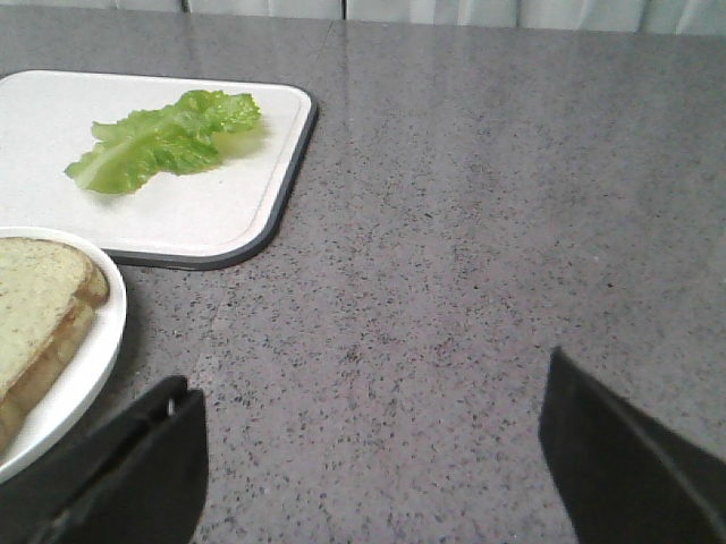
- Are the parallel jaws to the right of the plate at x=84, y=376? Format: JSON
- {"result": true}
- right or left: where does the bread have to go to get to the lettuce? Format: JSON
- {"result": "right"}
- versus the plate at x=84, y=376, is the lettuce farther or closer in camera depth? Format: JSON
- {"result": "farther"}
- The lettuce is the goal: which vertical direction on screen gets the plate at x=84, y=376 there? Format: JSON
- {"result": "up"}
- Does the bread need to move down or up in the image so that it reaches the lettuce? Format: JSON
- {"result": "up"}
